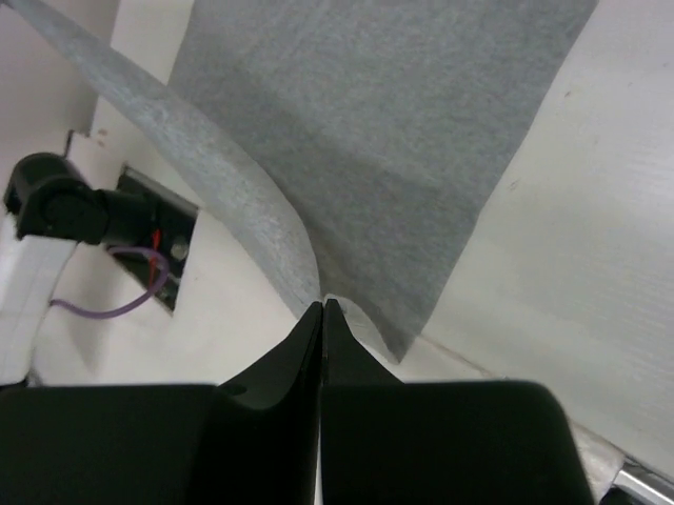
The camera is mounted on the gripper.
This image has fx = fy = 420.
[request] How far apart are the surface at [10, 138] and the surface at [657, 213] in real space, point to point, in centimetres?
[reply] ~80.6 cm.
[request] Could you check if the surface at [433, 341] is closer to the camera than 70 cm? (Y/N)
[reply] Y.
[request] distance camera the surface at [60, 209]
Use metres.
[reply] ~0.401 m.
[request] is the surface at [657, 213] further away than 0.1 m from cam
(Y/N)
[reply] Y.
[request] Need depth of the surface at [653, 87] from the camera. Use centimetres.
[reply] ~21.9 cm.
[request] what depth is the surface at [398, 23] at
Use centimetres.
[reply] ~31.3 cm.
